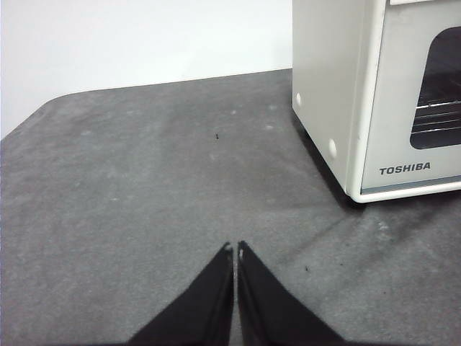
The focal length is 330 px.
Report fingertip-to-cream-white boxy toaster oven range. [millimeters] Roughly is fine. Reply in plain English.
The cream-white boxy toaster oven is located 156 millimeters from the end effector's fingertips.
